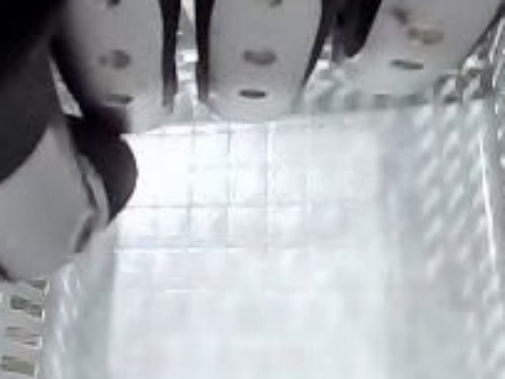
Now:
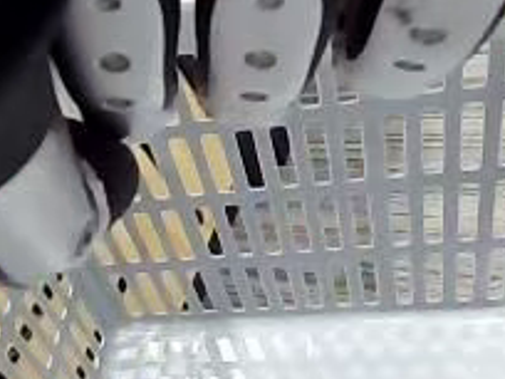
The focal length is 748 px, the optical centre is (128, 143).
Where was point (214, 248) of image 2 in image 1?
out of view
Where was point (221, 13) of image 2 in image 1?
on the gripper
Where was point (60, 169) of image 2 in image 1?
on the gripper
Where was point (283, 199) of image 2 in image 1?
out of view
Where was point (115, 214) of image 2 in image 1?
on the gripper
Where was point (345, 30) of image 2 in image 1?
on the gripper
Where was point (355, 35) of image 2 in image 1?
on the gripper
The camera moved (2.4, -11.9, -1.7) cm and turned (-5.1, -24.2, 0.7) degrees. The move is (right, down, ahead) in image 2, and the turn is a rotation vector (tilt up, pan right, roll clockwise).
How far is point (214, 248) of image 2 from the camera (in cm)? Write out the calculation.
In image 1: out of view, so can't triangulate
Depth by eye ≈ 37.4 cm
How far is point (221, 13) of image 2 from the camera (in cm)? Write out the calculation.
In image 1: it moves with the camera, so can't triangulate
Depth by eye ≈ 8.7 cm
